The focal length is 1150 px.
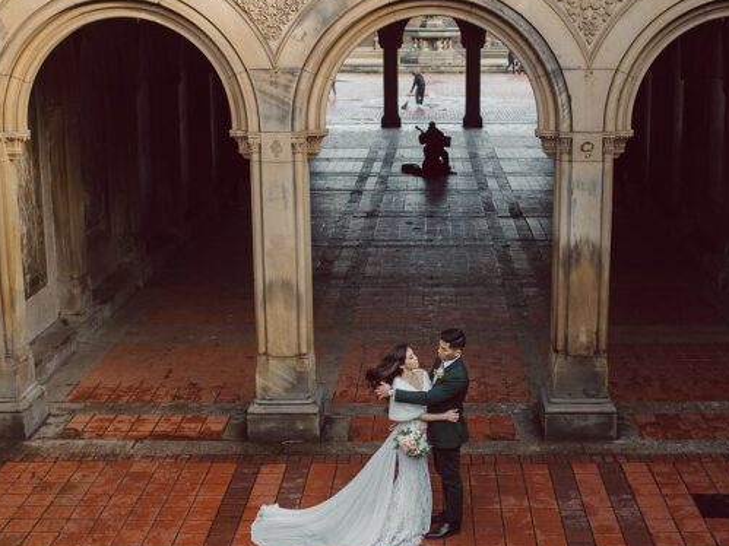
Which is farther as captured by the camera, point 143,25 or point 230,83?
point 143,25

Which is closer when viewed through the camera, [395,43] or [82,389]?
[82,389]

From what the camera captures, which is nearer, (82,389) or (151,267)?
(82,389)

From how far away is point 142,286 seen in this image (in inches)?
587

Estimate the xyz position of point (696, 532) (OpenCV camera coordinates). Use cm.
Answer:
(241, 189, 831)

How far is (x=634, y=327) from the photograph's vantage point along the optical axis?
12.9 m

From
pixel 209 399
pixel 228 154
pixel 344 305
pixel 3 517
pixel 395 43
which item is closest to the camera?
pixel 3 517

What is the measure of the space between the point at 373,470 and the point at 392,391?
607 millimetres

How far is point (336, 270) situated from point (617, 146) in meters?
6.74

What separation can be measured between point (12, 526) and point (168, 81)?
892 centimetres

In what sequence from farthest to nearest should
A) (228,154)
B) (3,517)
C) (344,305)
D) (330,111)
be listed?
1. (330,111)
2. (228,154)
3. (344,305)
4. (3,517)

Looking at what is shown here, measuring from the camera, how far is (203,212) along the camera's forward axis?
18.5 meters

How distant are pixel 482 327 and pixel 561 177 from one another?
3.76 meters

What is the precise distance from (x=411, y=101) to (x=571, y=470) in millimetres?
28338

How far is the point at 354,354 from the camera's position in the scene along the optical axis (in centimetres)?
1232

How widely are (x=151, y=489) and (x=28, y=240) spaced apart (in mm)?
3521

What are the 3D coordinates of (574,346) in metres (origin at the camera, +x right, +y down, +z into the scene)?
(1.82, 0.64, 9.89)

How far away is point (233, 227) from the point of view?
1850cm

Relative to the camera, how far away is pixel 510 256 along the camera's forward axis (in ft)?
53.2

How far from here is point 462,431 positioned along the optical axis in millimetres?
8163

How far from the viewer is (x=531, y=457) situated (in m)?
9.63

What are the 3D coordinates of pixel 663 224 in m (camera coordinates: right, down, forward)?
(4.58, -0.75, 17.37)

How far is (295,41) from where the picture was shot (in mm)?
9437
